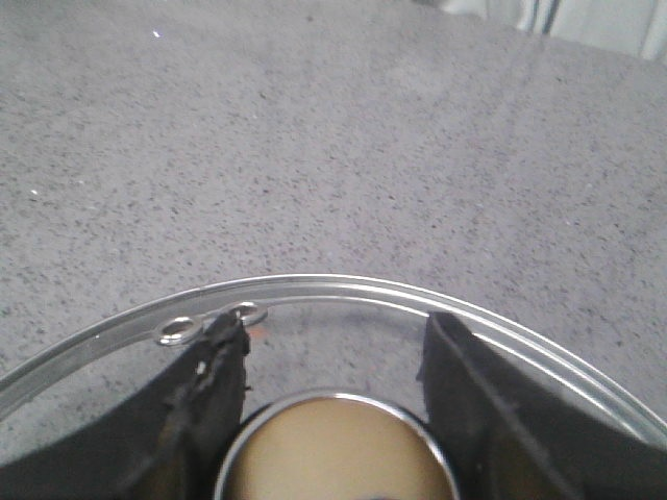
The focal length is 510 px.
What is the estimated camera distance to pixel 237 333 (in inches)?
4.06

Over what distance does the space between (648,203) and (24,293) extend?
1.135ft

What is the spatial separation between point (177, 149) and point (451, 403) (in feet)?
0.90

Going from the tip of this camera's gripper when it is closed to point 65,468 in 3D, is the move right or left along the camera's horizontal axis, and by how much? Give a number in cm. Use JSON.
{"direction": "left", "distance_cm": 2.9}

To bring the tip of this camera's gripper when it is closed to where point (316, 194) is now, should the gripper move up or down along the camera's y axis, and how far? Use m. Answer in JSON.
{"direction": "up", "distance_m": 0.054}

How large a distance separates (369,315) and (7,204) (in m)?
0.21

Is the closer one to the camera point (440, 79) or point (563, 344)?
point (563, 344)

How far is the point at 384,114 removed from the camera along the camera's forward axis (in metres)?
0.37

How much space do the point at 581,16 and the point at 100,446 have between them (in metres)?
0.50

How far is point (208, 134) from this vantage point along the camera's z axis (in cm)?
34.1

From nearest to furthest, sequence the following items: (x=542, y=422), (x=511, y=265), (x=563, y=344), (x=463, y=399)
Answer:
(x=542, y=422) < (x=463, y=399) < (x=563, y=344) < (x=511, y=265)

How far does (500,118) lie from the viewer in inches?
14.67

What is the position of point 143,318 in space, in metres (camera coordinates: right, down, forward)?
(-0.071, 0.033, 0.193)

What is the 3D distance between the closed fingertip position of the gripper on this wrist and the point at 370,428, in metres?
0.03

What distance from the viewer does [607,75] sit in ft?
1.39

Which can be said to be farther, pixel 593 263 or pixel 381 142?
pixel 381 142

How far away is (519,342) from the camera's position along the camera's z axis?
195 millimetres

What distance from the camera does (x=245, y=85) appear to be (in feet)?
1.27

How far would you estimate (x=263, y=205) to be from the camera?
0.29 meters

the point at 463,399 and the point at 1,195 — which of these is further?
the point at 1,195

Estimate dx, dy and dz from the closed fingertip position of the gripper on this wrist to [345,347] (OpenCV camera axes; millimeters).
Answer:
(5, 20, 114)

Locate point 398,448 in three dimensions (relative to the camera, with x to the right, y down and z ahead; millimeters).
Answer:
(11, 38, 90)

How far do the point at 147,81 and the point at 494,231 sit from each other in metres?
0.27

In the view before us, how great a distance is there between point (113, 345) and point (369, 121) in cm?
23.6

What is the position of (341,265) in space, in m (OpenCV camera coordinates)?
(0.004, 0.019, 0.266)

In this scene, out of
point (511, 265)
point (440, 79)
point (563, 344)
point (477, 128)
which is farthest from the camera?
point (440, 79)

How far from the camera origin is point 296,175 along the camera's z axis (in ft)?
1.04
